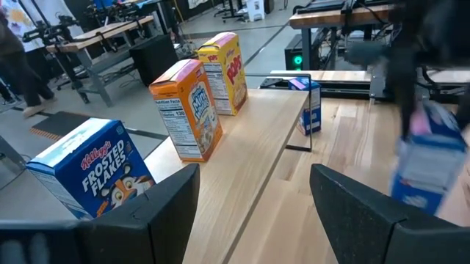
To get the blue box near (x=90, y=169) centred in the shot as soon as possible, should the camera turn right or left?
a) right b) left
b

Would turning the camera to the left make the blue box near (x=90, y=169) drift toward the edge of the frame?
a) no b) yes
a

